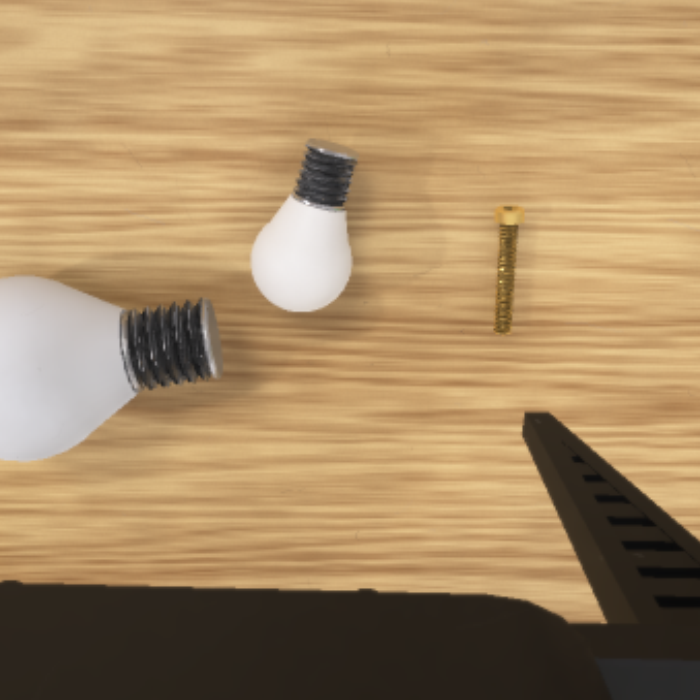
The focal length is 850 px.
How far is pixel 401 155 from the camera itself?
0.874ft

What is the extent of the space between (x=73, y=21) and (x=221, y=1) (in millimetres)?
44

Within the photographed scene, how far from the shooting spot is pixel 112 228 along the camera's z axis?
267 mm

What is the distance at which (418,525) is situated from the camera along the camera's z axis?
32.5cm

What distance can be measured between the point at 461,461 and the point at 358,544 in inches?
2.02

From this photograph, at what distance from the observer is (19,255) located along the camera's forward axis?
0.268m

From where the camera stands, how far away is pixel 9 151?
0.836 feet

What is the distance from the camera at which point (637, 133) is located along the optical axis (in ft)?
0.887

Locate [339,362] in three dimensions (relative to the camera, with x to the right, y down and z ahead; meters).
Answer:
(-0.004, 0.004, 0.294)

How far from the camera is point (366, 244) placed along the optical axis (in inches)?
10.92

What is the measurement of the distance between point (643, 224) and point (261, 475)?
0.514 ft

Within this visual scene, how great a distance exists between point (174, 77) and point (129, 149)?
0.086ft

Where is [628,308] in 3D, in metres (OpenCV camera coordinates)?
(0.094, -0.014, 0.295)

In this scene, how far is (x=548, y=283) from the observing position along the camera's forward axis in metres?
0.289
